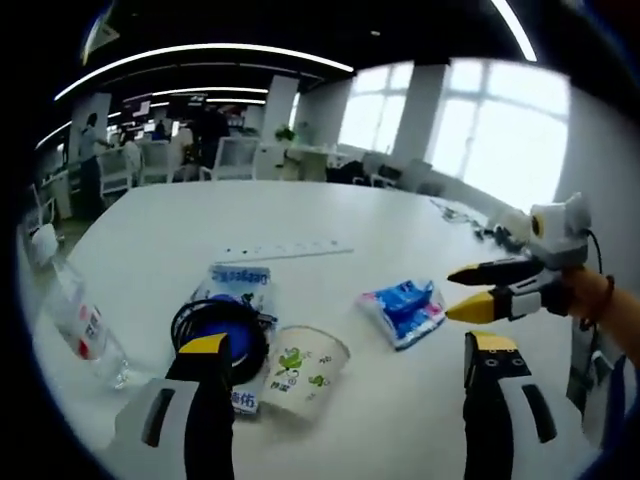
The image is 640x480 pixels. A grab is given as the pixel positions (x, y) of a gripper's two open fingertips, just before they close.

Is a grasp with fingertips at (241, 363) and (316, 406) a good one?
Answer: No

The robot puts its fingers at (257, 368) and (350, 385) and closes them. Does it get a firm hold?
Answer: Yes

